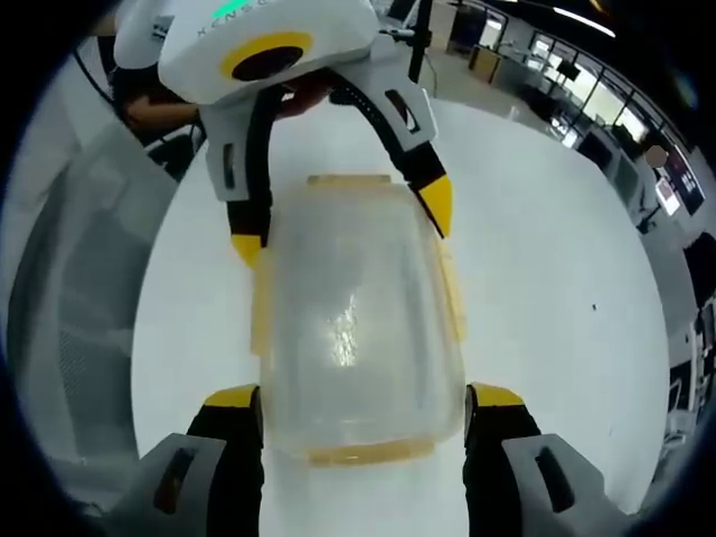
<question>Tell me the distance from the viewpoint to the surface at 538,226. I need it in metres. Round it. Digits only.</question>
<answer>0.27</answer>
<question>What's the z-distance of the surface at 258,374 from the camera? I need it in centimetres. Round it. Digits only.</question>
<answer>17</answer>
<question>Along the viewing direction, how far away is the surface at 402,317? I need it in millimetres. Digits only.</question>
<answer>175</answer>
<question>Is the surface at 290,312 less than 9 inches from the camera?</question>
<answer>Yep.</answer>
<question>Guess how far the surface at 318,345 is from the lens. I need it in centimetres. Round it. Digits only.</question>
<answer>16</answer>
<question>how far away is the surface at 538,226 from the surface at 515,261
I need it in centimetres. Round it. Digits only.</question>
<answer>10</answer>
